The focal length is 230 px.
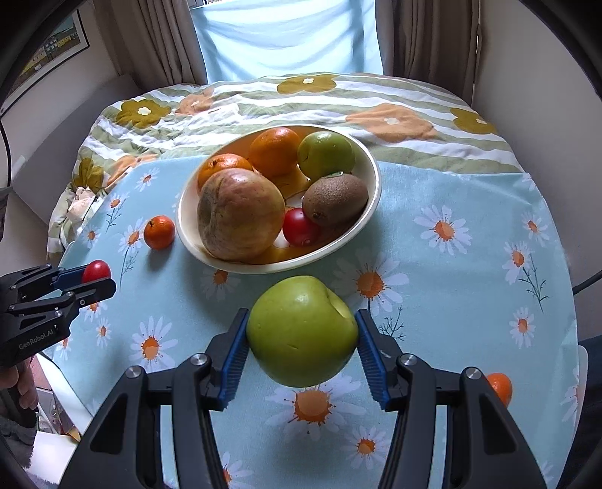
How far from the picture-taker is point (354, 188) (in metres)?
0.17

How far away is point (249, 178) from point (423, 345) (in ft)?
0.57

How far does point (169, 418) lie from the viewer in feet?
0.45

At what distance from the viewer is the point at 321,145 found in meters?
0.19

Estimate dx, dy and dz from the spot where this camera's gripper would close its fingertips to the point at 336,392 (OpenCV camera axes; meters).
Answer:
(0.023, 0.059, 0.013)

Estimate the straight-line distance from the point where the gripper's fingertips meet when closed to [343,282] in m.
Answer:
0.07

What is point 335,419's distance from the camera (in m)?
0.13

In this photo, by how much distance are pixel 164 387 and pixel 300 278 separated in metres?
0.07

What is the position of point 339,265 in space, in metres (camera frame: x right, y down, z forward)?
(0.031, 0.007, 0.191)

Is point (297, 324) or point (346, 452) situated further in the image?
point (346, 452)

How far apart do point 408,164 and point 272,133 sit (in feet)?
1.42

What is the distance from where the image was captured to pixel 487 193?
210 millimetres

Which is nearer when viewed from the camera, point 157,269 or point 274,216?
point 274,216

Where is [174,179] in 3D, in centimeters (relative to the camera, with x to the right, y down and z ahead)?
(-19.0, -11.4, 29.2)

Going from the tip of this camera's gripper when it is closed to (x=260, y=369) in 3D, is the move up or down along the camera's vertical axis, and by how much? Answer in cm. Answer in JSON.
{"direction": "down", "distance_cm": 4.8}

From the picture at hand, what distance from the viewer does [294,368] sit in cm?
8.6

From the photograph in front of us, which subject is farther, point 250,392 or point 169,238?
point 169,238

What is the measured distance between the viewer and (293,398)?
0.14 m

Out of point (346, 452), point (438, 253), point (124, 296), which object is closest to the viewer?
point (346, 452)

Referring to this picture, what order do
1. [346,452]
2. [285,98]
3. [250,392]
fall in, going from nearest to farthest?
[346,452]
[250,392]
[285,98]

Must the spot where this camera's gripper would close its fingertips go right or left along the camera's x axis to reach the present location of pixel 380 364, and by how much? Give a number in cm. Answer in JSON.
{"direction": "right", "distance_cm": 2.7}

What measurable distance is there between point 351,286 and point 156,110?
133.1 centimetres

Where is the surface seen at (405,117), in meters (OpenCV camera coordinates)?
(0.338, -0.455, 0.598)

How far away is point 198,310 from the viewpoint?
18.6 centimetres

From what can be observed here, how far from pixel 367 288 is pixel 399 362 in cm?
10.8

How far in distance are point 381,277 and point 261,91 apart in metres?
1.00

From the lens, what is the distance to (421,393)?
0.06 metres
